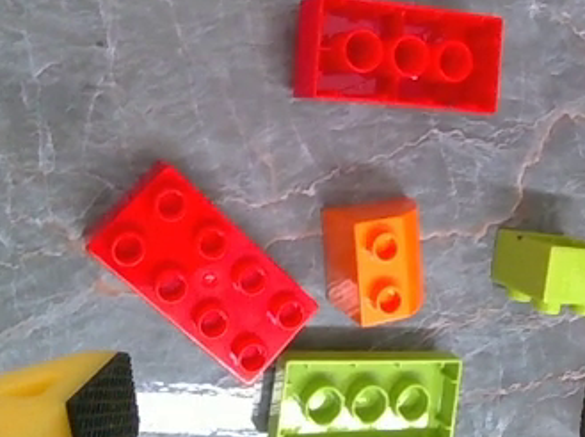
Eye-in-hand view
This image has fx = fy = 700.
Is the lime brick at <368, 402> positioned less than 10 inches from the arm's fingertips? Yes.
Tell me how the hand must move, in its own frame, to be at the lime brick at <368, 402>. Right 0.1 inches, down 4.4 inches, forward 3.9 inches.
